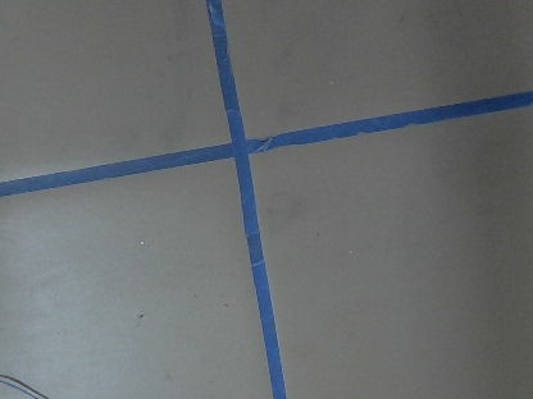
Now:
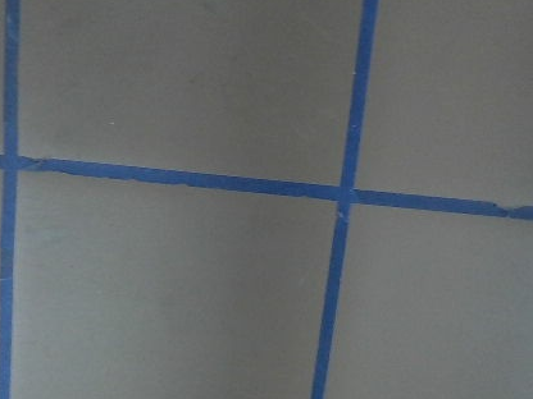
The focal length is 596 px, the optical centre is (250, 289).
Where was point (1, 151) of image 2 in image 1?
[229, 140]
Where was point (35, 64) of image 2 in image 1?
[246, 46]
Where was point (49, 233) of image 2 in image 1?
[290, 208]
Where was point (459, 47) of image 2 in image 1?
out of view
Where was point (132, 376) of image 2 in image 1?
[397, 326]
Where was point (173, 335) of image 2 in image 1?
[429, 275]
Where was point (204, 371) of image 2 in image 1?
[466, 302]
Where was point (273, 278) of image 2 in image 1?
[516, 192]
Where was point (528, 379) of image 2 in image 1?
out of view
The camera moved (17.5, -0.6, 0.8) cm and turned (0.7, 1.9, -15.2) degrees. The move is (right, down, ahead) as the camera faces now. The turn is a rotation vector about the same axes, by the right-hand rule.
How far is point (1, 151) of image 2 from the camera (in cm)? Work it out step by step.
Same point in image 1: (229, 140)
Lens distortion: small
With the camera's turn undone = (229, 140) rotated by (-0.7, -1.9, 15.2) degrees = (248, 145)
Parallax in x = 248 - 1 = 247 px
Pixels from centre = 248 - 250 = -2 px
Depth = (focal length * move right - pixels from centre * move ahead) / parallax = (596 * 17.5 - (-2) * 0.8) / 247 = (10430 - (-1.6)) / 247 = 10431.6 / 247 = 42.2 cm
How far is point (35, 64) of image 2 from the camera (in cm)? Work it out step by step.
Same point in image 1: (246, 46)
Lens distortion: small
With the camera's turn undone = (246, 46) rotated by (-0.7, -1.9, 15.2) degrees = (289, 59)
Parallax in x = 289 - 35 = 254 px
Pixels from centre = 289 - 250 = 39 px
Depth = (focal length * move right - pixels from centre * move ahead) / parallax = (596 * 17.5 - 39 * 0.8) / 254 = (10430 - 31.2) / 254 = 10398.8 / 254 = 40.9 cm
